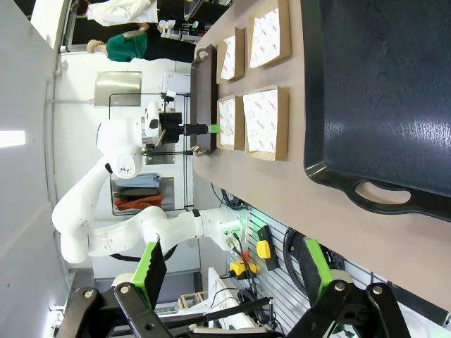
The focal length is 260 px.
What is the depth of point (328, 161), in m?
0.372
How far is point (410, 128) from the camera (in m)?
0.237
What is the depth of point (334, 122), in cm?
35.4
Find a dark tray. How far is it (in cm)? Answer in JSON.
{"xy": [378, 55], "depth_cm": 26.3}
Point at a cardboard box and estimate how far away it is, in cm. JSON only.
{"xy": [266, 105], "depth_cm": 50.5}
